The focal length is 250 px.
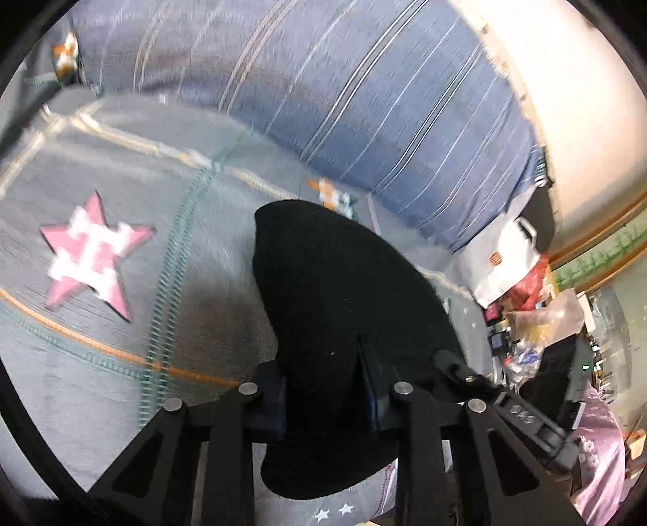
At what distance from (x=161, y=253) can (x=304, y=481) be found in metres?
0.173

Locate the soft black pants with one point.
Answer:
(344, 308)

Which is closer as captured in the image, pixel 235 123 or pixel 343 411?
pixel 343 411

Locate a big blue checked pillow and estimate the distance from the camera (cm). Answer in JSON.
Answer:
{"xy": [344, 101], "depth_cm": 30.9}

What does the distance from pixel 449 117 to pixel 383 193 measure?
8.30 inches

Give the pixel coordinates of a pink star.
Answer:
[91, 257]

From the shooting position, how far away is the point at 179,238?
0.171 meters

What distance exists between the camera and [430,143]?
384mm

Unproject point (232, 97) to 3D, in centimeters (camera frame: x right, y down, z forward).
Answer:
(-12.9, -25.6, 27.0)

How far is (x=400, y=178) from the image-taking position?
1.414 ft

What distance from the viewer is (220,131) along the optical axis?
0.264 metres

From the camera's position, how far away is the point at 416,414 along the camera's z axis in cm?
6.3

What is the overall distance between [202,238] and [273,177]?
139 millimetres

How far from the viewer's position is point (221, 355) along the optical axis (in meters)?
0.156

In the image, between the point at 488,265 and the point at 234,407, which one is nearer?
the point at 234,407

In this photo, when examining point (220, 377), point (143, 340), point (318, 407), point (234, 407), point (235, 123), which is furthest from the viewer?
point (235, 123)

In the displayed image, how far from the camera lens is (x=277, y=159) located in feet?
1.034

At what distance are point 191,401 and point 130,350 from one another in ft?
0.169

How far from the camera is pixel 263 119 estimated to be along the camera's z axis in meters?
0.310

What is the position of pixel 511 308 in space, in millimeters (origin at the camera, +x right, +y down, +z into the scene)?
(511, 83, 527)
